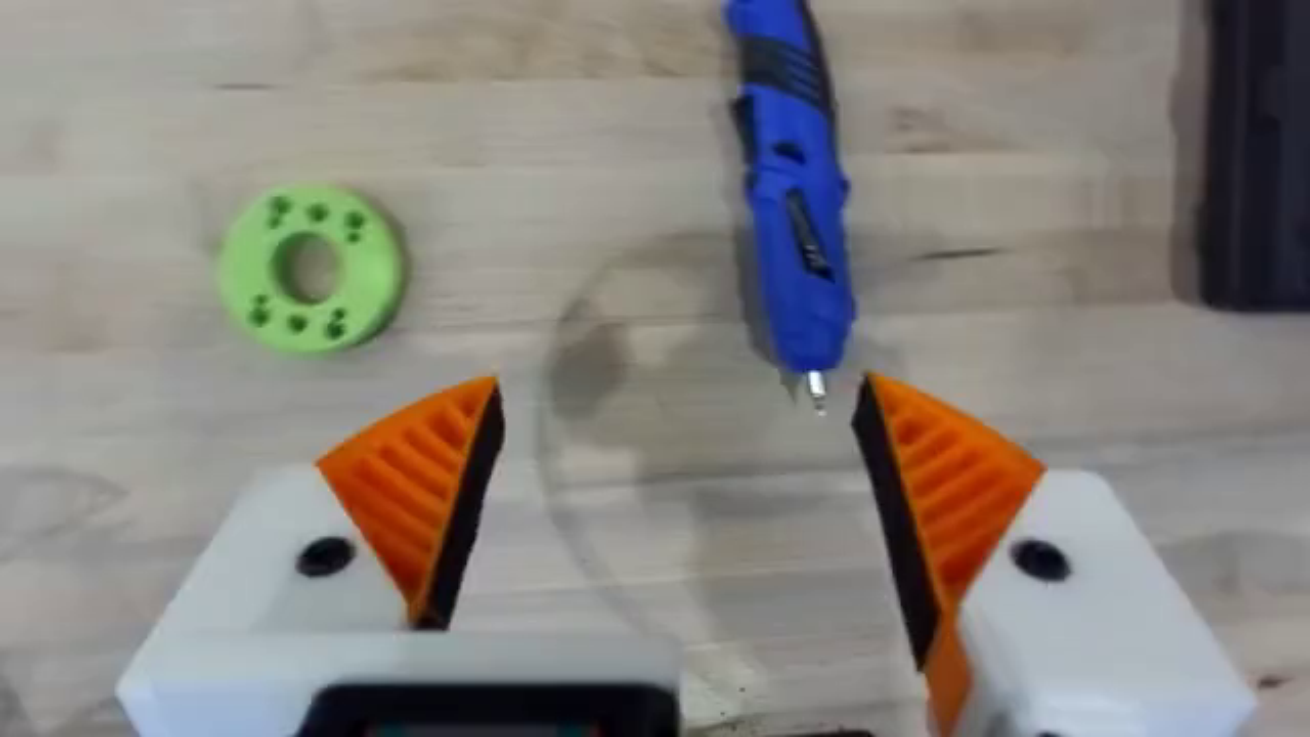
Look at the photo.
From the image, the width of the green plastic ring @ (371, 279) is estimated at 9.1 centimetres.
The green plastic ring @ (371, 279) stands 2.2 centimetres high.
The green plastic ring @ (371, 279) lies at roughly 38.3 centimetres from the camera.
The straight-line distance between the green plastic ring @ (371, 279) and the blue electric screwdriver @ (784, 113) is 22.6 centimetres.
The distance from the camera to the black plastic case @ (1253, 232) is 38.7 centimetres.
